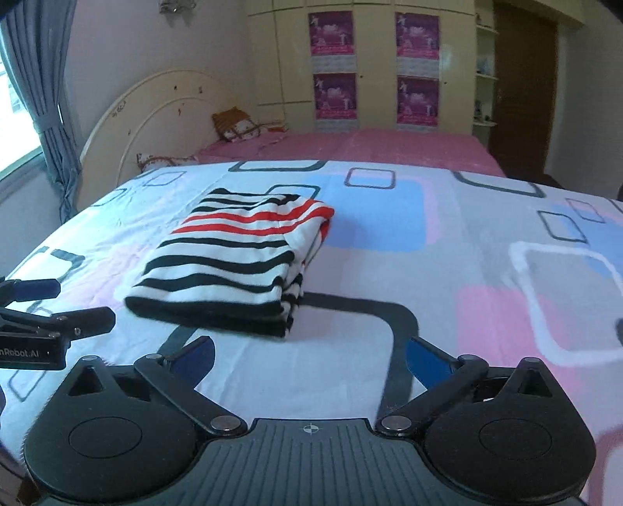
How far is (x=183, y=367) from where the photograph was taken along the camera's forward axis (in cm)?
9.2

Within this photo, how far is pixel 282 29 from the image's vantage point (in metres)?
1.808

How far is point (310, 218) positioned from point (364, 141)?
1448 mm

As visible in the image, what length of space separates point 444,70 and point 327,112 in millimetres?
1112

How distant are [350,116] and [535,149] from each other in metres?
2.044

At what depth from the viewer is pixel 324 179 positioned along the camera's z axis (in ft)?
1.799

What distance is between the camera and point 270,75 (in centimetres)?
209.4

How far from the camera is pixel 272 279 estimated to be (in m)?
0.282

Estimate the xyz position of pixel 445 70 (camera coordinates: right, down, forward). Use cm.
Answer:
(112.7, -162.5, 177.3)

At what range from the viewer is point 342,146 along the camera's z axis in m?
1.546

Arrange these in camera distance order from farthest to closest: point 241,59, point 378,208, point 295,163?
point 241,59 > point 295,163 > point 378,208

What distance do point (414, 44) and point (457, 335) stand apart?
2.475m

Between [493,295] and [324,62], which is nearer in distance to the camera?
[493,295]

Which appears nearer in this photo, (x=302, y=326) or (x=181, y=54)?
(x=302, y=326)

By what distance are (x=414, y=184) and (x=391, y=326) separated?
34.9 cm

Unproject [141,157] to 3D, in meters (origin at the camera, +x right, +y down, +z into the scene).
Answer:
(-0.837, -0.543, 1.175)

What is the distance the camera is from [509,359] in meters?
0.200

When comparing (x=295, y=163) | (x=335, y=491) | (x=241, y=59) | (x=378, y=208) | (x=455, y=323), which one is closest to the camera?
(x=335, y=491)

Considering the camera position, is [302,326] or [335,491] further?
[302,326]

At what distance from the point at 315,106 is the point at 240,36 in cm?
94.1

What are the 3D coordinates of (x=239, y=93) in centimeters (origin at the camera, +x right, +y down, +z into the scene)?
(-57.0, -140.6, 197.7)

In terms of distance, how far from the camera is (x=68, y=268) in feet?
1.215

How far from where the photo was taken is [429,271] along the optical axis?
306mm
